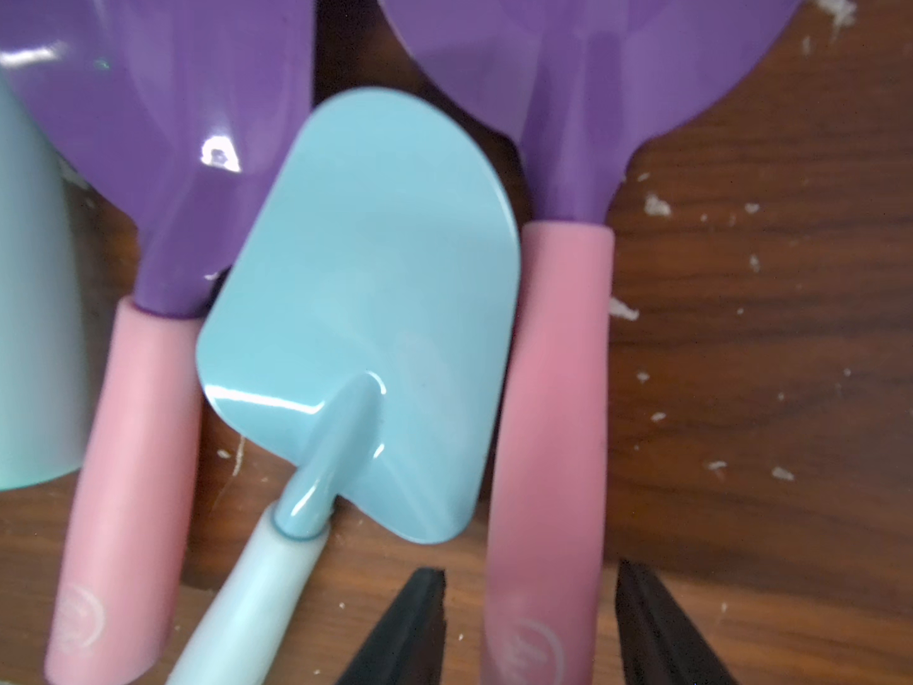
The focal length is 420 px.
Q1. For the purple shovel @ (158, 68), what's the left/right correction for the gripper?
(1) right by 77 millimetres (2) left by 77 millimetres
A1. (2) left by 77 millimetres

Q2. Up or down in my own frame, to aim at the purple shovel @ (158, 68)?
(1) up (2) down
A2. (1) up

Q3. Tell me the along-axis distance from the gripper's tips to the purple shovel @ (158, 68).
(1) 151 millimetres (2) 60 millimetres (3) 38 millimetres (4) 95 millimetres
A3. (3) 38 millimetres

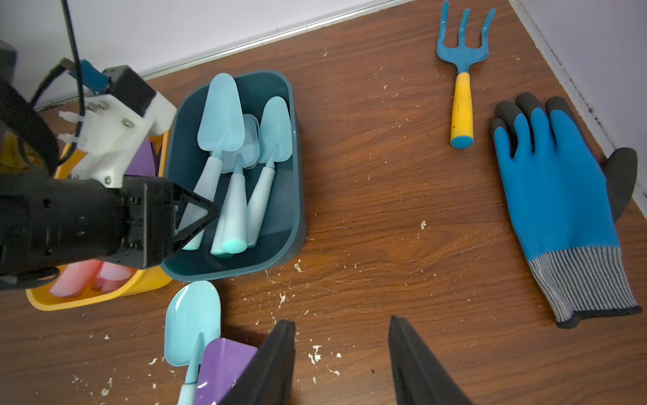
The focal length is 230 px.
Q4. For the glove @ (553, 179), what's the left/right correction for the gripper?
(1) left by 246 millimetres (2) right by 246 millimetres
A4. (2) right by 246 millimetres

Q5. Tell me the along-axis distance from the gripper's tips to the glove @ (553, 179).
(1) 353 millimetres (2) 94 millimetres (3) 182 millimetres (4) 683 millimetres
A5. (3) 182 millimetres

